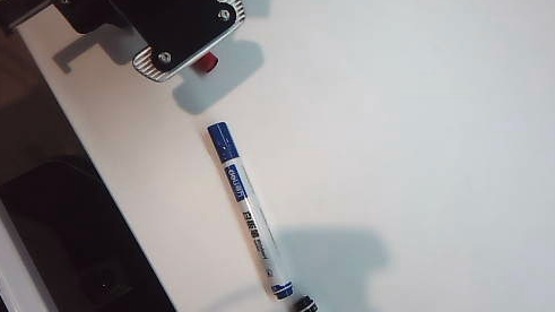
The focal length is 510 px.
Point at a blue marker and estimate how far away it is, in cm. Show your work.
Position in the image: (280, 286)
Edge pixels: (215, 123), (285, 297)
Size in the image = √((285 − 215)² + (297 − 123)²) = 188 px
True size ≈ 14.4 cm
Depth = focal length × true size ÷ size in the image = 510 × 14.4 ÷ 188 = 39.1 cm
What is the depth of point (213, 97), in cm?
42.1
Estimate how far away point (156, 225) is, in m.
0.396
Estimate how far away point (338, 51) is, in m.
0.443
